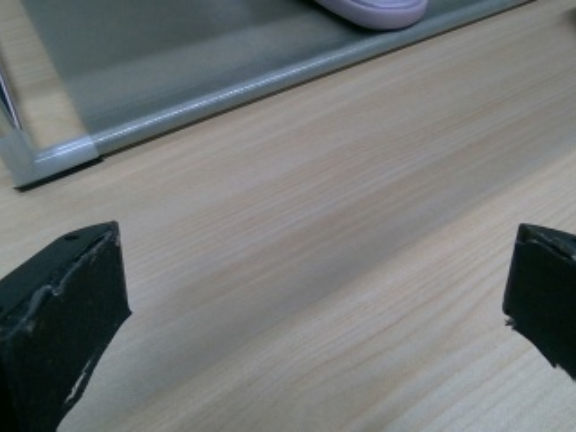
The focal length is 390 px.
### Work out how far the surface at (348, 398) is from the camera's viewpoint. Use centimetres.
12.5 cm

### Compute the norm of the vector from the surface at (323, 371) to the surface at (405, 29). Use centimetres.
21.0 cm

### From where this photo was taken, how far away is the surface at (323, 371)? Use centimetres.
12.9 cm

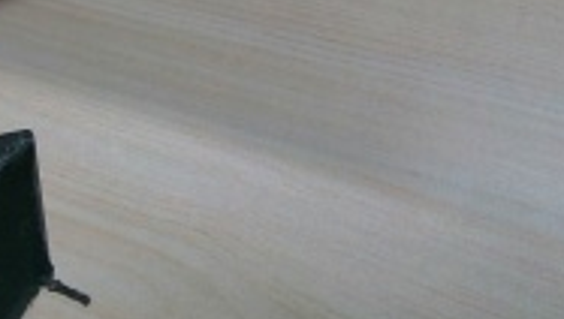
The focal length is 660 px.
### Work out how far the surface at (342, 230) is from the camera's viewpoint. Use centimetres.
15.8 cm

### Compute the norm of the vector from the surface at (342, 230) to the surface at (149, 43). Use centimetres.
8.3 cm

### From where this photo was taken, how far away is the surface at (149, 43)? Use centimetres.
19.5 cm

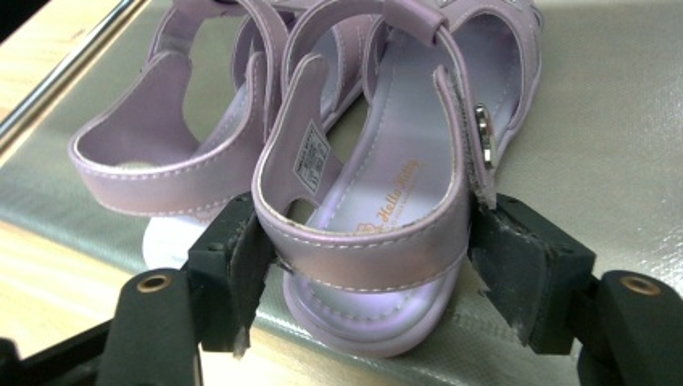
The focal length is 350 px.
### Work out how far the surface at (140, 307) is from the camera's viewpoint. Use centimetres.
5.6 cm

### Compute the norm of the vector from the surface at (554, 365) to the surface at (566, 319). Use centimetres.
3.8 cm

### From where this photo was taken, how far away is the surface at (260, 344)? Use centimetres.
12.8 cm

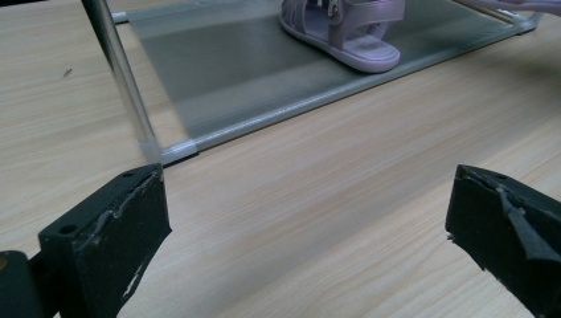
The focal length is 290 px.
### Work out how far the surface at (347, 227) is from the camera's viewpoint. Use centimetres.
17.9 cm

### Compute the norm of the vector from the surface at (373, 36) to the surface at (347, 227). Use centimetres.
21.7 cm

### From where this photo was taken, how far away is the surface at (316, 117)? Use centimetres.
24.7 cm

